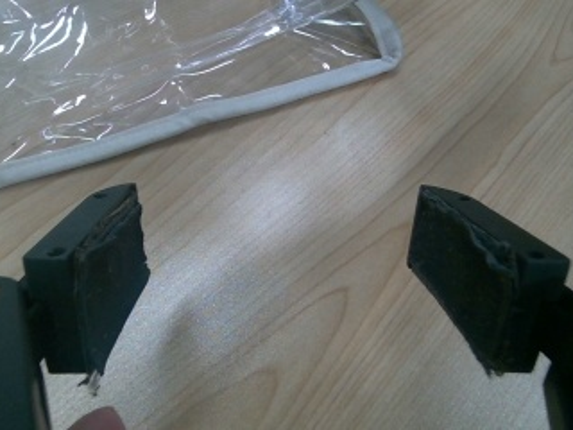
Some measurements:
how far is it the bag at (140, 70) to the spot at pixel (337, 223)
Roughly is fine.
That's roughly 12 cm.

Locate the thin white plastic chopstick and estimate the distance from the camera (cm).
I can't spot any thin white plastic chopstick.

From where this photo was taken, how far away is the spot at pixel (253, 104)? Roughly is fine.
About 18 cm.

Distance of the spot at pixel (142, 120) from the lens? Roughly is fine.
17 cm, roughly.

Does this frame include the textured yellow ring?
no

